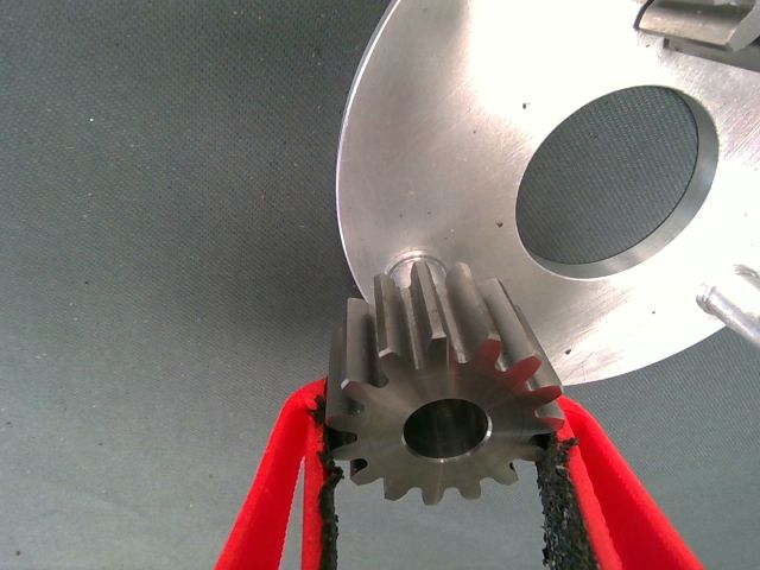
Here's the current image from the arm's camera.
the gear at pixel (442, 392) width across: 3.8 cm
